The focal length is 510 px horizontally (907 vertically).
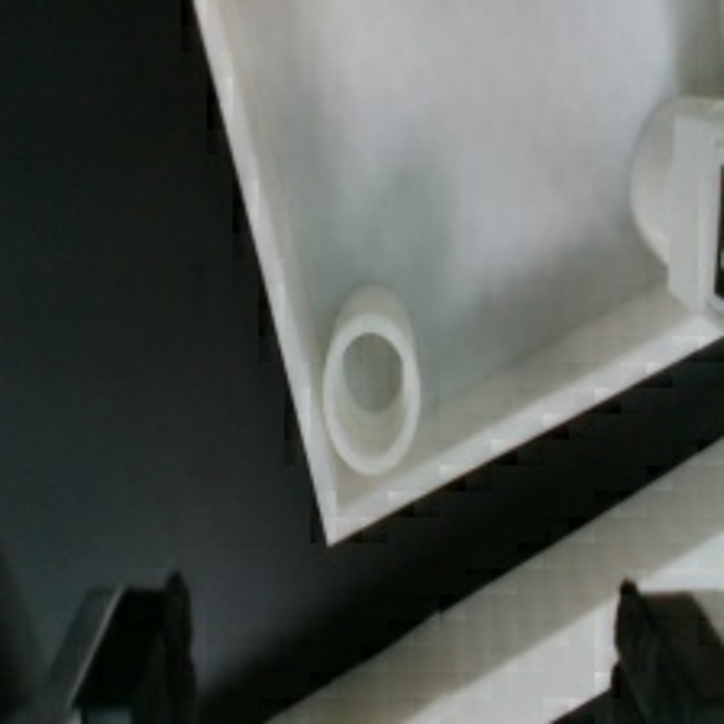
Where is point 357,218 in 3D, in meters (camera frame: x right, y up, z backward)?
(-0.004, 0.029, -0.188)

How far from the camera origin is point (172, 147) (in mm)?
189

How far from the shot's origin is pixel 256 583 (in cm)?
22.0

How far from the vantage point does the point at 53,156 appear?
191mm

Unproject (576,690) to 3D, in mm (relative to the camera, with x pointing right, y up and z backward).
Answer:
(77, -69, -188)

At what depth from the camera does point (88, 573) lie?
8.73 inches

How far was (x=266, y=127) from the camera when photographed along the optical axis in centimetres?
18.3

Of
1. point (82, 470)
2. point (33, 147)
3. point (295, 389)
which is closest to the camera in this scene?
point (295, 389)

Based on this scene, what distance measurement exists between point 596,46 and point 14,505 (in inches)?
9.88

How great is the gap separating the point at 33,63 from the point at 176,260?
0.063 meters

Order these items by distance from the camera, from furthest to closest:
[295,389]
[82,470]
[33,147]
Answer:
[82,470]
[33,147]
[295,389]

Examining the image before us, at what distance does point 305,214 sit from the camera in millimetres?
188

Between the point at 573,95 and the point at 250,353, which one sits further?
the point at 250,353

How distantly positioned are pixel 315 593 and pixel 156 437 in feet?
0.247

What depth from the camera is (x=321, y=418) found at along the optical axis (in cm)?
17.8

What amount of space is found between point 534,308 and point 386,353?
5.7cm

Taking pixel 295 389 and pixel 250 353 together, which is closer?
pixel 295 389

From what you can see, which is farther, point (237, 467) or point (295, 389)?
point (237, 467)

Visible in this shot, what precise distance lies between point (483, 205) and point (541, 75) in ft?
0.102

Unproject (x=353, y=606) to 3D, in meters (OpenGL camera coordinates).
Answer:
(-0.006, -0.061, -0.221)

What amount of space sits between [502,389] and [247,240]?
3.97 inches

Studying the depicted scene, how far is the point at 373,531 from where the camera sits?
214mm

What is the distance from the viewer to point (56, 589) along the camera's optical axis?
0.224 meters
